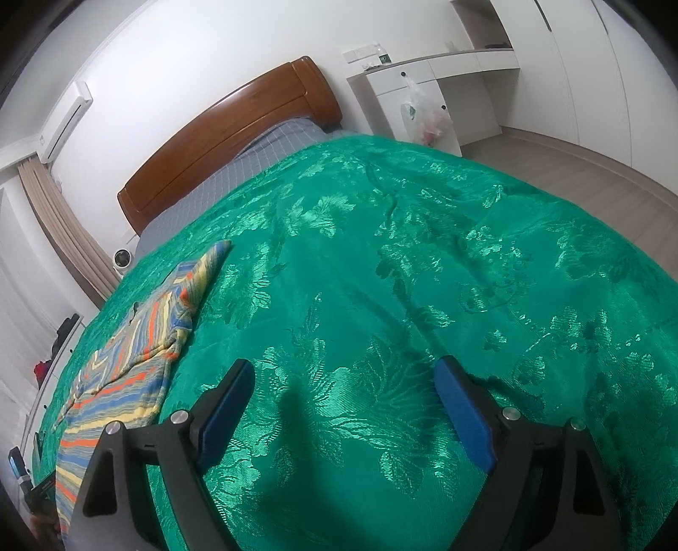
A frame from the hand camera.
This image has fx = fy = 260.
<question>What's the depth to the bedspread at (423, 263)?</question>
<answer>roughly 14.7 centimetres</answer>
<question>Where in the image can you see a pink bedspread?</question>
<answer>This image doesn't seem to have a pink bedspread in it.</answer>
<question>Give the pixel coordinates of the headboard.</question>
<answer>(229, 131)</answer>
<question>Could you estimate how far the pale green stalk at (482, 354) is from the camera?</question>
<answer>I can't spot any pale green stalk.</answer>
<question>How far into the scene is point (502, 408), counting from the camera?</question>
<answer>roughly 6.8 centimetres</answer>
